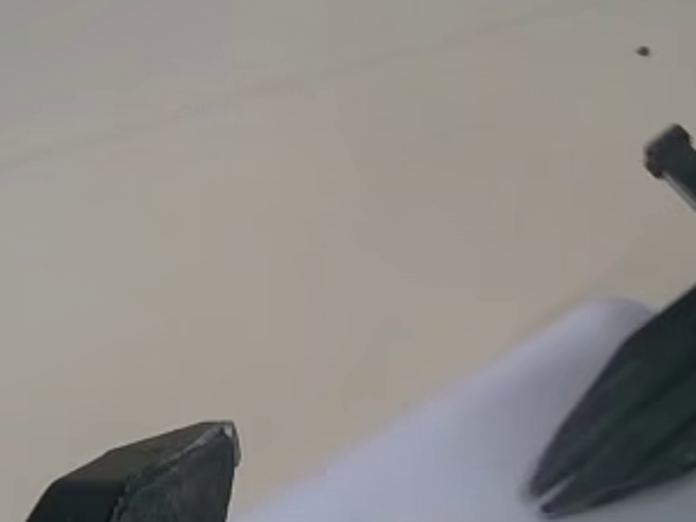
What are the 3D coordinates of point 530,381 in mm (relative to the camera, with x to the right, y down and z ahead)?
(54, 36, 263)

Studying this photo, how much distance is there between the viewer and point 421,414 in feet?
0.816

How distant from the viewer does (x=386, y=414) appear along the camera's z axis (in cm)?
25.5

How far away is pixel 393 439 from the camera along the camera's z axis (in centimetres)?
24.1

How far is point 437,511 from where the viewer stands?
23.0 centimetres

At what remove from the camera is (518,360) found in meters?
0.268

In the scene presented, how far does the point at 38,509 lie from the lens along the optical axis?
0.251ft

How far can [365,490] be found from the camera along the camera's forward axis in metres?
0.231

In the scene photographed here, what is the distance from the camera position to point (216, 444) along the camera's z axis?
99mm

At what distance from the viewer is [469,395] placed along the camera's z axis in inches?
10.08
